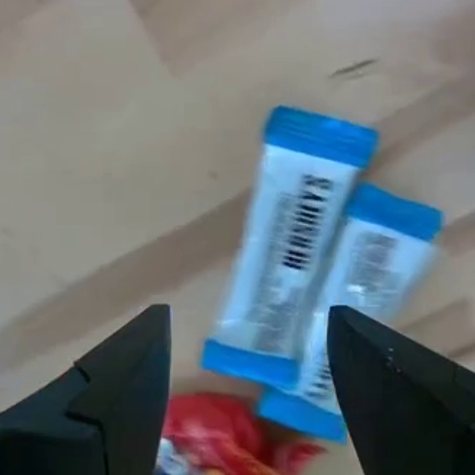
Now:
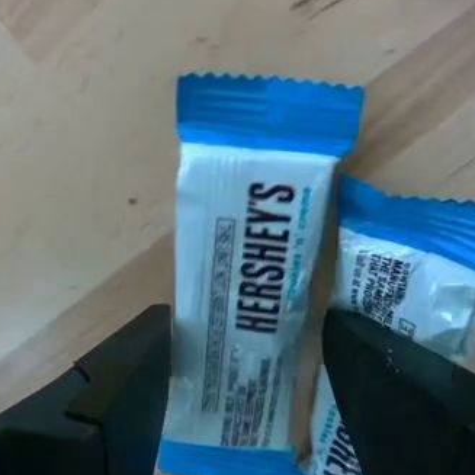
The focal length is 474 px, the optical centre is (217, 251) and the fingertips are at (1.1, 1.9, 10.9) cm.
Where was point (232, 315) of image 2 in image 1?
[281, 255]
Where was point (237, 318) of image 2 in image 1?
[284, 258]
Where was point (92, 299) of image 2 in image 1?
[180, 233]
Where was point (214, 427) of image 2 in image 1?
[250, 334]
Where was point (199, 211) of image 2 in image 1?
[273, 187]
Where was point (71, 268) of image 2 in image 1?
[168, 213]
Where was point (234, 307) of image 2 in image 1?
[283, 250]
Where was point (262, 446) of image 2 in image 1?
[281, 351]
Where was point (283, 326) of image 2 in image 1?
[313, 266]
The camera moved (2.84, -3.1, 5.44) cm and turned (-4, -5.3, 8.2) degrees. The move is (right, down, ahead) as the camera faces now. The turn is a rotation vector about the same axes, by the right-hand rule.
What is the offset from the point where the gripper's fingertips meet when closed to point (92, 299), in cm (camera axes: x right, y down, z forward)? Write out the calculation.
Match in image 1: (180, 233)
Lens distortion: small
With the camera's turn undone = (180, 233) rotated by (4, 5.3, -8.2) degrees = (219, 202)
Parallax in x = 219 - 92 = 127 px
Pixels from centre = 219 - 217 = 2 px
Depth = (focal length * move right - pixels from centre * move ahead) / parallax = (474 * 2.84 - 2 * 5.44) / 127 = (1346.16 - 10.88) / 127 = 1335.28 / 127 = 10.5 cm
Right of the camera = (x - centre x) * depth / focal length = (92 - 217) * 10.5 / 474 = -2.8 cm
Down from the camera = (y - centre y) * depth / focal length = (299 - 251) * 10.5 / 474 = 1.1 cm
From the fingertips = (right, down, depth) - fingertips = (-2.8, 1.1, 10.5) - (1.1, 1.9, 10.9) = (-3.9, -0.8, -0.4) cm
If I closed now, would that point be between the fingertips? maybe
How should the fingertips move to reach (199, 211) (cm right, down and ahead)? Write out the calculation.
Match in image 1: (273, 187)
Lens distortion: small
With the camera's turn undone = (273, 187) rotated by (4, 5.3, -8.2) degrees = (306, 141)
Parallax in x = 306 - 199 = 107 px
Pixels from centre = 306 - 217 = 89 px
Depth = (focal length * move right - pixels from centre * move ahead) / parallax = (474 * 2.84 - 89 * 5.44) / 107 = (1346.16 - 484.16) / 107 = 862 / 107 = 8.1 cm
Right of the camera = (x - centre x) * depth / focal length = (199 - 217) * 8.1 / 474 = -0.3 cm
Down from the camera = (y - centre y) * depth / focal length = (211 - 251) * 8.1 / 474 = -0.7 cm
From the fingertips = (right, down, depth) - fingertips = (-0.3, -0.7, 8.1) - (1.1, 1.9, 10.9) = (-1.4, -2.6, -2.8) cm
If I closed now, would that point be between the fingertips? no
